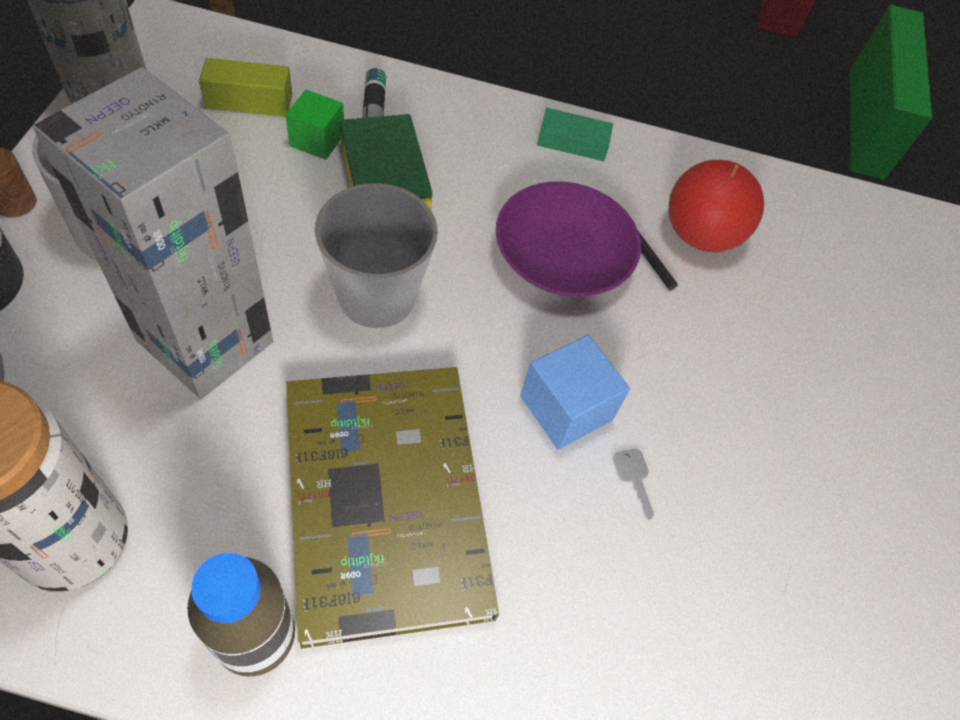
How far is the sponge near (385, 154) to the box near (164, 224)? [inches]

10.5

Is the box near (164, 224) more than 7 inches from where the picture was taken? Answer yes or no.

Yes

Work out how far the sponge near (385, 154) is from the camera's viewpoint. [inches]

25.1

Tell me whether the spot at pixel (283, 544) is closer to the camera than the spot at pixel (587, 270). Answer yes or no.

Yes

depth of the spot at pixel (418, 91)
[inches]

28.4

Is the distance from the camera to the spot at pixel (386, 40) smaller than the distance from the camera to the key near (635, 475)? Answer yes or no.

No

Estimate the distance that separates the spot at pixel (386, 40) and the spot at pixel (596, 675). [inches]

79.3

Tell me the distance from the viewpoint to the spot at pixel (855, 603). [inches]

20.3

